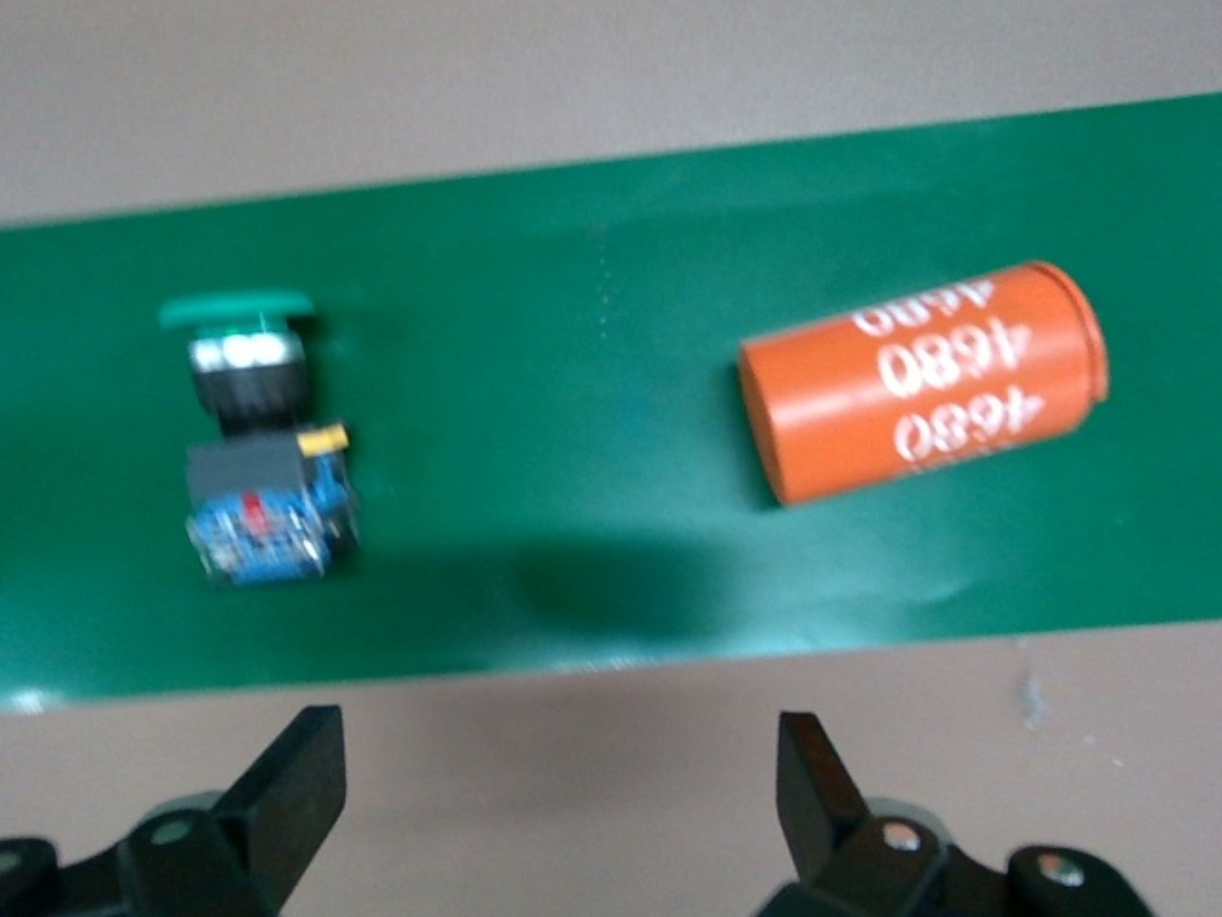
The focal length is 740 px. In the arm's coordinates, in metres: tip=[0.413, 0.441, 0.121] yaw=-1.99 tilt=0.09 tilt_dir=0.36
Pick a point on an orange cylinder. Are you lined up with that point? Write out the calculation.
Orange cylinder: at (921, 383)
Spot straight below the gripper: (589, 653)
Offset right in the picture ≈ 0.085 m
Offset up in the picture ≈ 0.077 m
Picture right, in the arm's axes = (cos(yaw), sin(yaw)) = (cos(-1.99), sin(-1.99)) = (-0.407, -0.913)
Picture up, in the arm's axes = (-sin(yaw), cos(yaw)) = (0.913, -0.407)
Move = offset right × picture right + offset up × picture up = 0.085 × (-0.407, -0.913) + 0.077 × (0.913, -0.407) = (0.036, -0.109) m
New position = tip + move = (0.413, 0.441) + (0.036, -0.109) = (0.449, 0.332) m
Distance to move = √(0.036² + (-0.109)²) = 0.115 m
Lined up (within 0.02 m)? 0.115 ≥ 0.02, so no
